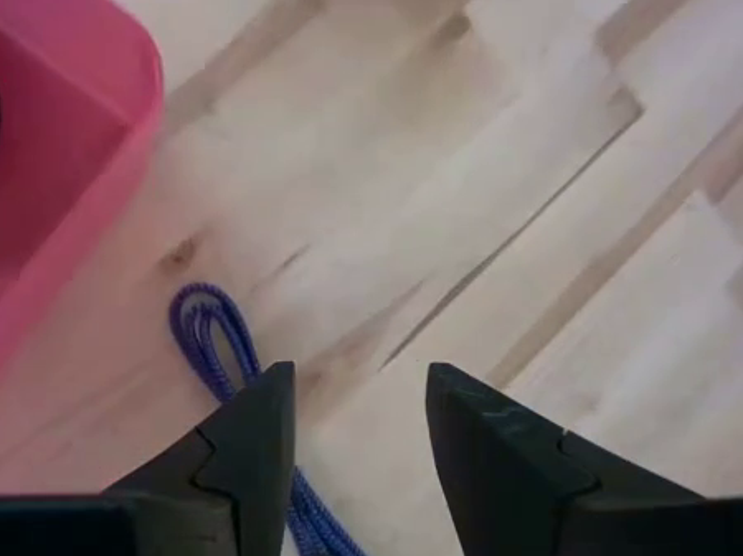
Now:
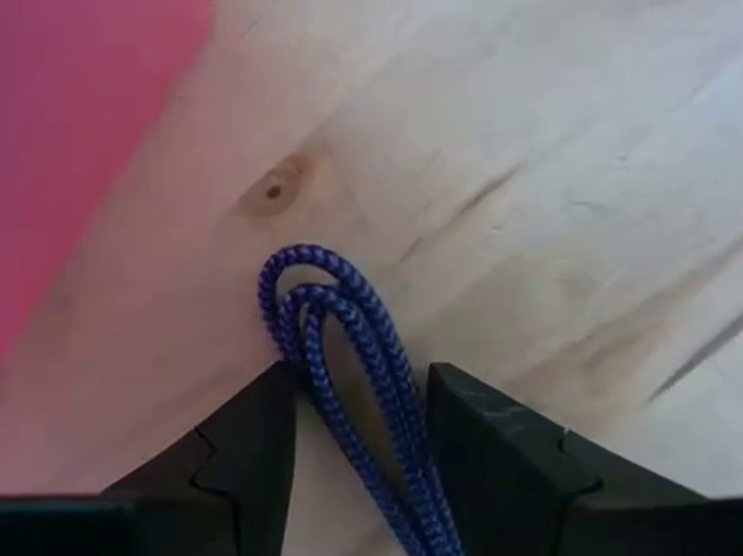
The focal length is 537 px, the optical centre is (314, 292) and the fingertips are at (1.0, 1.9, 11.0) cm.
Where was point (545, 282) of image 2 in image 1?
[321, 308]
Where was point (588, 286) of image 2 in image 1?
[341, 310]
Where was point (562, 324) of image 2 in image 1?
[330, 331]
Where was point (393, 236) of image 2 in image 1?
[242, 284]
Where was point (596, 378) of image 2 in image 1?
[351, 359]
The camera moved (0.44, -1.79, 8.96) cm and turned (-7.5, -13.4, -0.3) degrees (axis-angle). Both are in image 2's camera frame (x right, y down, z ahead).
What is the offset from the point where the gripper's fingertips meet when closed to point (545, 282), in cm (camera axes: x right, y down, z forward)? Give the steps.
Same point in image 1: (321, 308)
Lens distortion: small
With the camera's turn undone = (321, 308) rotated by (7.5, 13.4, 0.3) degrees = (450, 237)
Shift in x = 450 - 545 = -95 px
Pixels from centre = 450 - 314 = 136 px
Depth = (focal length · move right - pixels from centre · move ahead) / shift = (537 · 0.44 - 136 · 8.96) / (-95) = (236.28 - 1218.56) / (-95) = -982.28 / (-95) = 10.3 cm
Right of the camera = (x - centre x) · depth / focal length = (545 - 314) · 10.3 / 537 = 4.4 cm
Down from the camera = (y - centre y) · depth / focal length = (282 - 292) · 10.3 / 537 = -0.2 cm
From the fingertips = (right, down, depth) - fingertips = (4.4, -0.2, 10.3) - (1.0, 1.9, 11.0) = (3.4, -2.1, -0.7) cm
Would the fingertips close on that exact spot? no
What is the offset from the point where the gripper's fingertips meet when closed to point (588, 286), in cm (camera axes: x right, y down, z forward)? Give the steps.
Same point in image 1: (341, 310)
Lens distortion: small
With the camera's turn undone = (341, 310) rotated by (7.5, 13.4, 0.3) degrees = (471, 239)
Shift in x = 471 - 588 = -117 px
Pixels from centre = 471 - 314 = 157 px
Depth = (focal length · move right - pixels from centre · move ahead) / shift = (537 · 0.44 - 157 · 8.96) / (-117) = (236.28 - 1406.72) / (-117) = -1170.44 / (-117) = 10.0 cm
Right of the camera = (x - centre x) · depth / focal length = (588 - 314) · 10.0 / 537 = 5.1 cm
Down from the camera = (y - centre y) · depth / focal length = (286 - 292) · 10.0 / 537 = -0.1 cm
From the fingertips = (right, down, depth) - fingertips = (5.1, -0.1, 10.0) - (1.0, 1.9, 11.0) = (4.1, -2.0, -1.0) cm
Would the fingertips close on that exact spot? no
